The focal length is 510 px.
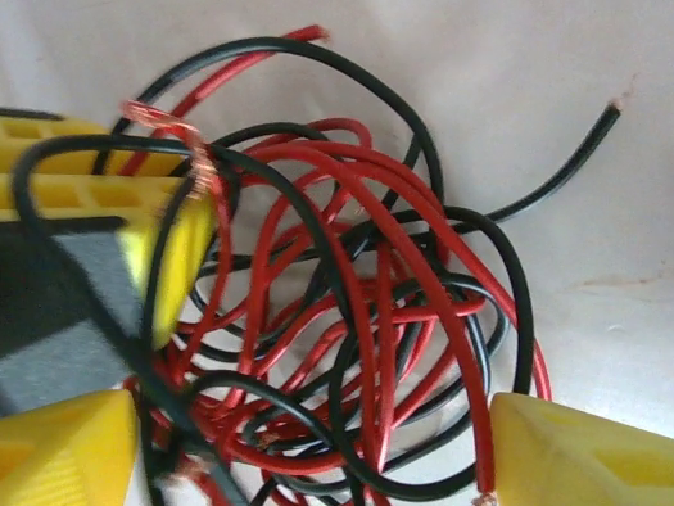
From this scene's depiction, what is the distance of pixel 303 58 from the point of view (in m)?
0.148

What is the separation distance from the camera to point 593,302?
5.13 inches

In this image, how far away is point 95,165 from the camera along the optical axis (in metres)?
0.120

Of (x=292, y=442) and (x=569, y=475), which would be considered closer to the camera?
(x=569, y=475)

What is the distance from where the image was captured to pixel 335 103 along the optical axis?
0.481ft

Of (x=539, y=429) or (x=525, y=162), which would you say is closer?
(x=539, y=429)

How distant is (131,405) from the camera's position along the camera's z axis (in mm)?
92

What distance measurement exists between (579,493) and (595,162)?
0.083 m

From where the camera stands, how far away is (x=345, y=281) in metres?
0.111

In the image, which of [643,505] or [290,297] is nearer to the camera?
[643,505]

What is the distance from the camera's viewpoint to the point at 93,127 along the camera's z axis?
0.461 ft

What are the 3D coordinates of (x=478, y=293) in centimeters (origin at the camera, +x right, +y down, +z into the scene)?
(3.5, 1.0, 12.8)

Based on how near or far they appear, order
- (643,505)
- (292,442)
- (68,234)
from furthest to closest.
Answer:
(292,442)
(68,234)
(643,505)

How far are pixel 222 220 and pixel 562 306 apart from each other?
9.1 centimetres

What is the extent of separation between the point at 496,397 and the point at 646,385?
58 mm

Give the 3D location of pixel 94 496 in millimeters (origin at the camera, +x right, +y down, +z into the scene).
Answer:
(-38, 38, 78)

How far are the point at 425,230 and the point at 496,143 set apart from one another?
0.096ft

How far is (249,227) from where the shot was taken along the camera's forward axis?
165 millimetres

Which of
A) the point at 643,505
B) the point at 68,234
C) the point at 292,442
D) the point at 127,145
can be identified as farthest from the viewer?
the point at 292,442

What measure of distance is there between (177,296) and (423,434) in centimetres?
8.7

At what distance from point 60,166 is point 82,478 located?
7.4cm

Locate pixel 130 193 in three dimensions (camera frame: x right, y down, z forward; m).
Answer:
(-0.046, -0.013, 0.109)

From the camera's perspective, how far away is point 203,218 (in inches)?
4.68
